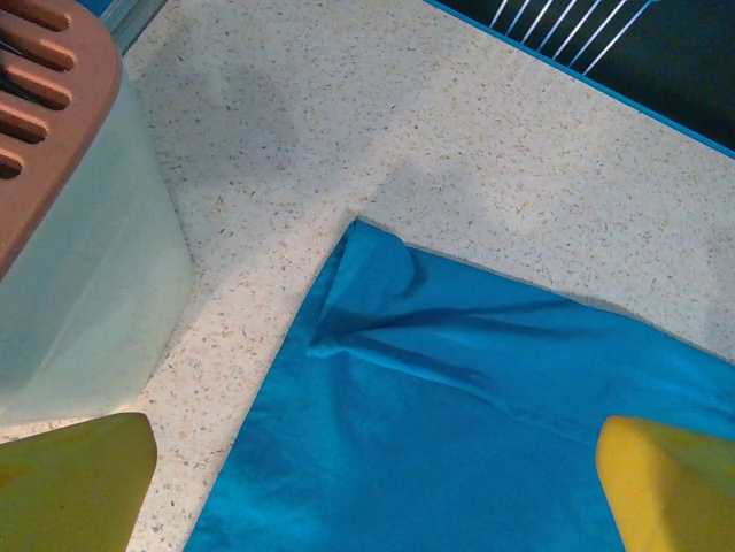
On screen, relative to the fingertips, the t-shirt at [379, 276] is higher.
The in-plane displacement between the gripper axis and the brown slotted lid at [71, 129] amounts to 8.1 cm left and 5.4 cm up.
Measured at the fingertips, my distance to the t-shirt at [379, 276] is 24.0 cm.
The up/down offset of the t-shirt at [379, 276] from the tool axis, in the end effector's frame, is 7.8 cm down.
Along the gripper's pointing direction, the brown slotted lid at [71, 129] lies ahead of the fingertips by 5.3 cm.
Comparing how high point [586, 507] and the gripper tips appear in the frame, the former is lower.
